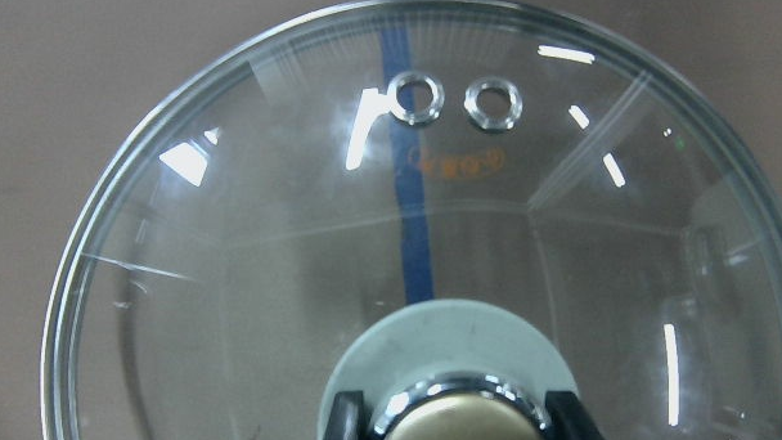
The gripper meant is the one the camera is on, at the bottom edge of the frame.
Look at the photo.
[request] Is the robot's tool lined up with the lid seen at (387,155), allowing 0.04 metres of error? Return a boolean.
[reply] False
[request] How far ahead of the fingertips, in the direction they point, is the lid seen at (387,155) in meters? A rough figure will do.
[reply] 0.06 metres.
